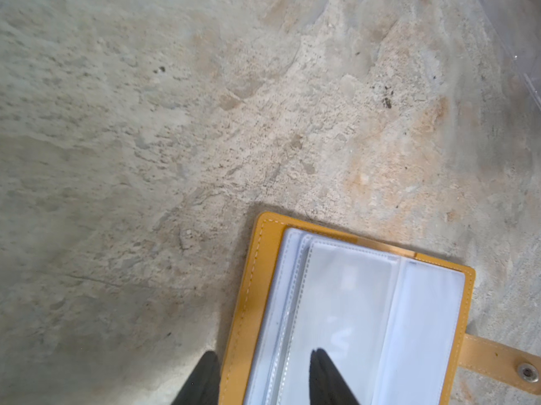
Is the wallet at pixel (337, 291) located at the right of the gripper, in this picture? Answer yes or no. yes
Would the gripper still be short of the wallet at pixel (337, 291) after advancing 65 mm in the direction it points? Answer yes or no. no
